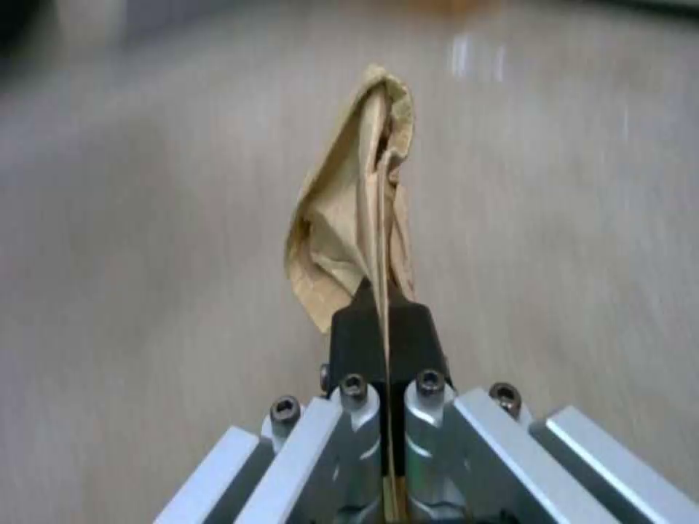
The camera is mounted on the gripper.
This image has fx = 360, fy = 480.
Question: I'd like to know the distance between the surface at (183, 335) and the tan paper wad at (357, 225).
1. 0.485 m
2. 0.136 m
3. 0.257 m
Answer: 3

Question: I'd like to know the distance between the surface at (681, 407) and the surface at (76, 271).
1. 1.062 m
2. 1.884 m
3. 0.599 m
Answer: 3

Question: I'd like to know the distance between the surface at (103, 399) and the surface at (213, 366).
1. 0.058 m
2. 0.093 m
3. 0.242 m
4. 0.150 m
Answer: 2

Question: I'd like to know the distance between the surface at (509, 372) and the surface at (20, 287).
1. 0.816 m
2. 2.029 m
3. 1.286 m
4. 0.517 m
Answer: 4

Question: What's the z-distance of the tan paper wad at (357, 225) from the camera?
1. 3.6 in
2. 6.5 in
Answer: 2

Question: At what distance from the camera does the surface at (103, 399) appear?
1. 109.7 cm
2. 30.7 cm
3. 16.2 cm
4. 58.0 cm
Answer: 2

